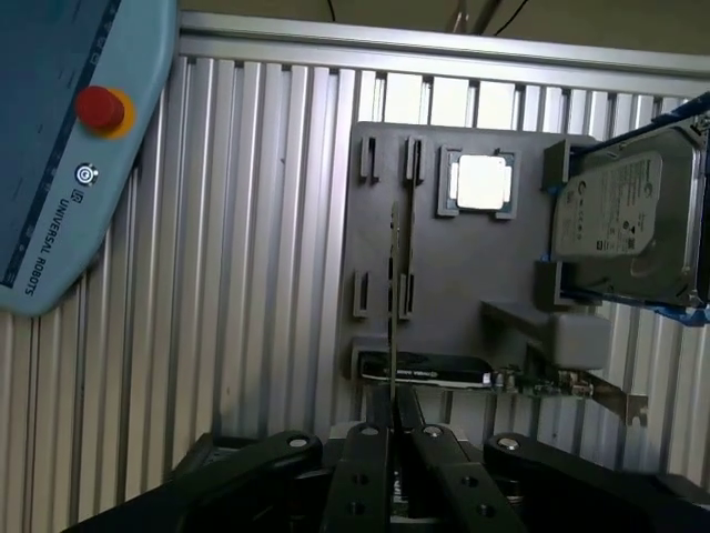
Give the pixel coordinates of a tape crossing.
I can't answer that: there isn't a tape crossing in the photo.

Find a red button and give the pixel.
99,108

